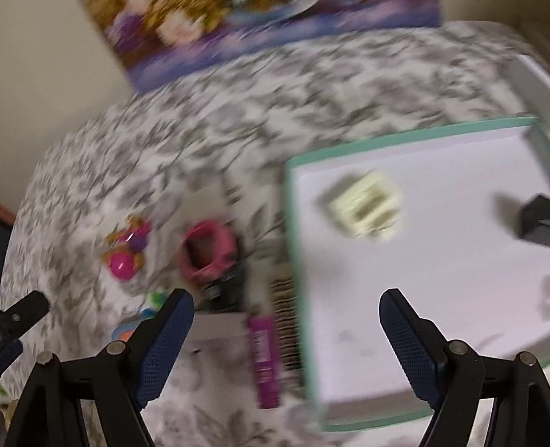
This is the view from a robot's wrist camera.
Report the depth value at the spot at (490, 246). Use m. Round it.
0.18 m
Tell me the distance from the camera to the spot at (155, 267). Use m. Round it.
0.28 m
So how far away from us is the spot at (181, 181) in this picture in m? Round it.
0.32 m
How far away does the spot at (296, 389) sit from the point where this was shot in m? Round it.
0.19 m
